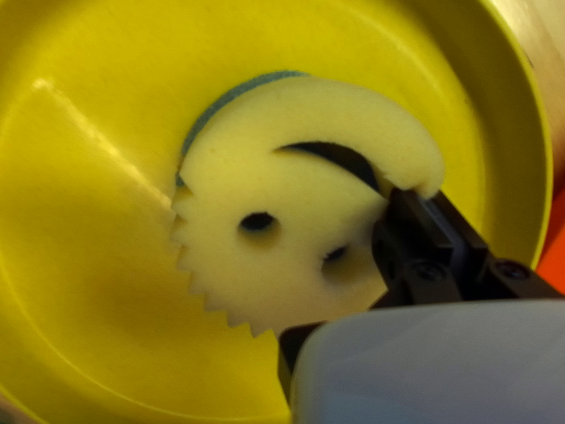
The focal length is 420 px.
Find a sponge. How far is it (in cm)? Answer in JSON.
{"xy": [279, 212], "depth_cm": 14.9}
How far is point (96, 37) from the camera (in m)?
0.150
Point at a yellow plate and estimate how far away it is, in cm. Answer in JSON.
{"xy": [81, 81], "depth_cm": 15.5}
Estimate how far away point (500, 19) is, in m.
0.145
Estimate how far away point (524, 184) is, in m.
0.181
